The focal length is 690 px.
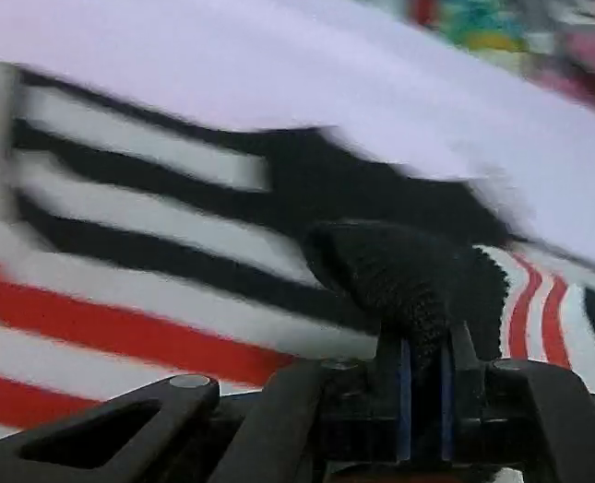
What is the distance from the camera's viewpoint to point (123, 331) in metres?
0.25

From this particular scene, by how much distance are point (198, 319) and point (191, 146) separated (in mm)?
91

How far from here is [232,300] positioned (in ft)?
0.91

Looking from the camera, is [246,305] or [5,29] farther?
[5,29]

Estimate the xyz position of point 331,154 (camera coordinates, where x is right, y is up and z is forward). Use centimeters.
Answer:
(1.7, 4.5, 35.4)

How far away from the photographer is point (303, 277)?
0.983 feet

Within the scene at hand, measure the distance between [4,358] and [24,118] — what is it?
10.7 cm

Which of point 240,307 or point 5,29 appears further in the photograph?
point 5,29

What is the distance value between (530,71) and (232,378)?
2.858 ft

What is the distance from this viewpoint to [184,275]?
0.895 ft

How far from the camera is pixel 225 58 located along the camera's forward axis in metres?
0.37

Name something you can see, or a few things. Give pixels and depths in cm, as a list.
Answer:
- striped shirt [74,202]: 26.8 cm

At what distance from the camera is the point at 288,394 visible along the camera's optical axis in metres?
0.10

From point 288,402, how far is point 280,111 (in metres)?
0.29

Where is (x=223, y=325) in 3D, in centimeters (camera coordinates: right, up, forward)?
(-2.9, -3.3, 26.7)

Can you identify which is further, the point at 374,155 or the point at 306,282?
the point at 374,155

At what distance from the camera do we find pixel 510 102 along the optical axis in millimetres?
488

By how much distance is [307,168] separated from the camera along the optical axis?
0.34m
